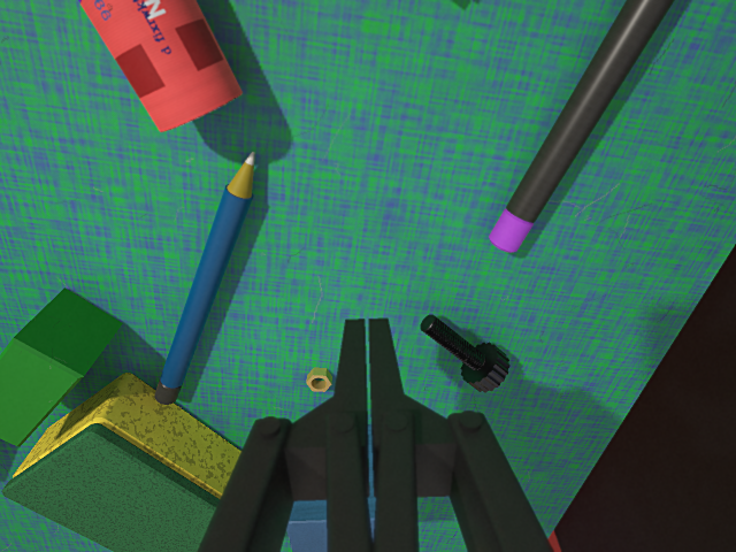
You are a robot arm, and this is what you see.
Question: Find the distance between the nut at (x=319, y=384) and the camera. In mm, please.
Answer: 202 millimetres

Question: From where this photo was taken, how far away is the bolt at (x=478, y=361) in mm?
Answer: 183 millimetres

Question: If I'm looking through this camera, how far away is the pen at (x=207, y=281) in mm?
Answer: 165 millimetres

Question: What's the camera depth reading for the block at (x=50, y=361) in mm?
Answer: 155 millimetres

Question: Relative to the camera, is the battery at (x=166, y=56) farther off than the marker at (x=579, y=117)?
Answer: no

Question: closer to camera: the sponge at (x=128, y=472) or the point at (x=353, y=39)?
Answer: the point at (x=353, y=39)

